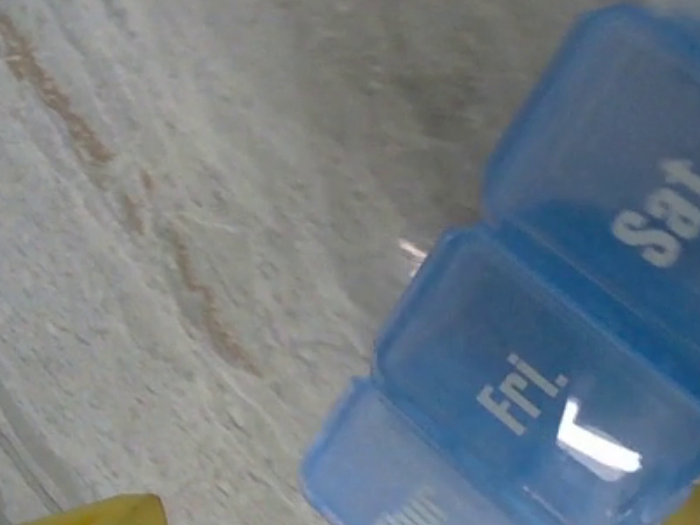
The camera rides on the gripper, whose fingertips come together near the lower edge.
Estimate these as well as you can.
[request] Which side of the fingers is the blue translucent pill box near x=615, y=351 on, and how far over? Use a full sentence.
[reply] The off-center distance of the blue translucent pill box near x=615, y=351 from the gripper centerline is 0.024 m right.
